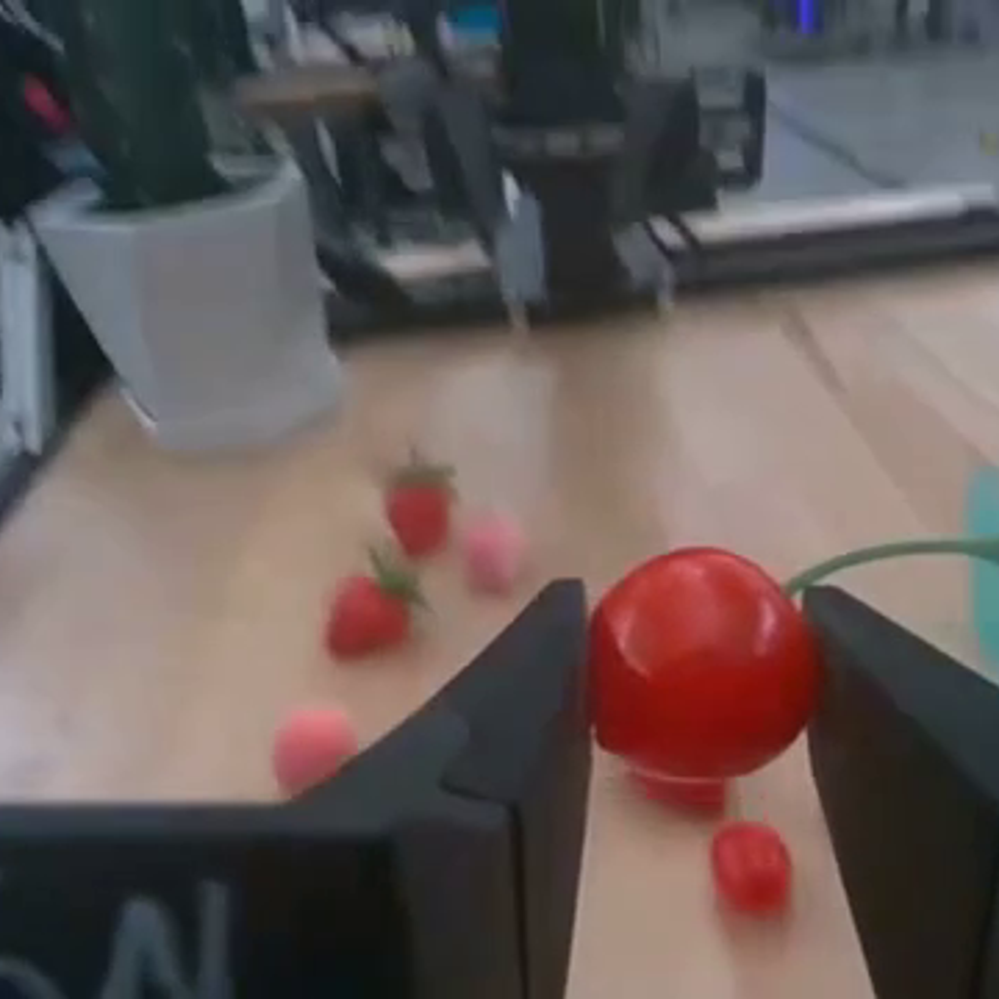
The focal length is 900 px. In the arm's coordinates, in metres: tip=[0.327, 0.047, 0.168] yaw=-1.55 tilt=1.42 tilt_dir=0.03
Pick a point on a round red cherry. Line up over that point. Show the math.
Round red cherry: pixel (703, 667)
Spot straight below the gripper: (687, 650)
Gap right in the picture: about 0.001 m
Gap up in the picture: about -0.014 m
Picture right, in the arm's axes = (cos(yaw), sin(yaw)) = (cos(-1.55), sin(-1.55)) = (0.021, -1.000)
Picture up, in the arm's axes = (-sin(yaw), cos(yaw)) = (1.000, 0.021)
Move = gap right * picture right + gap up * picture up = 0.001 * (0.021, -1.000) + (-0.014) * (1.000, 0.021) = (-0.014, -0.001) m
Target = tip + move = (0.327, 0.047) + (-0.014, -0.001) = (0.313, 0.046) m
Length of the move = sqrt((-0.014)^2 + (-0.001)^2) = 0.014 m
Lined up to begin with (within 0.02 m)? 0.014 < 0.02, so yes
